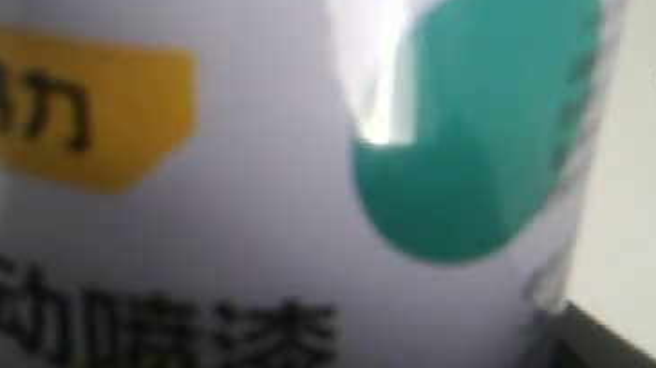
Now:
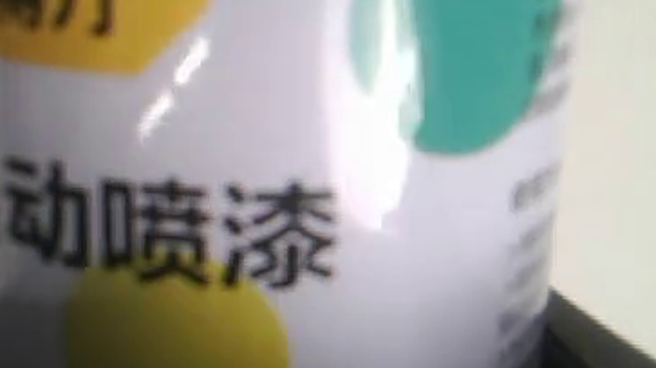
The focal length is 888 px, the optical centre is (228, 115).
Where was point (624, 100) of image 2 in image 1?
[577, 253]
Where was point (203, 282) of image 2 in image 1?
moved
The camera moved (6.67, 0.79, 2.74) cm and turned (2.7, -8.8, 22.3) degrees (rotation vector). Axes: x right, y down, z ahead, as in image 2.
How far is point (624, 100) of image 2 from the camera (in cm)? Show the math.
Same point in image 1: (577, 253)
Lens distortion: small
With the camera's turn undone = (577, 253) rotated by (-2.7, 8.8, -22.3) degrees = (783, 125)
Parallax in x = 783 − 624 = 159 px
Pixels from centre = 783 − 228 = 555 px
Depth = (focal length × move right − pixels from centre × move ahead) ÷ parallax = (888 × 6.67 − 555 × 2.74) ÷ 159 = (5922.96 − 1520.7) ÷ 159 = 4402.26 ÷ 159 = 27.7 cm
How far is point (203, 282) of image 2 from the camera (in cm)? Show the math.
Same point in image 1: it moved, so can't triangulate
Depth by eye ≈ 6.7 cm
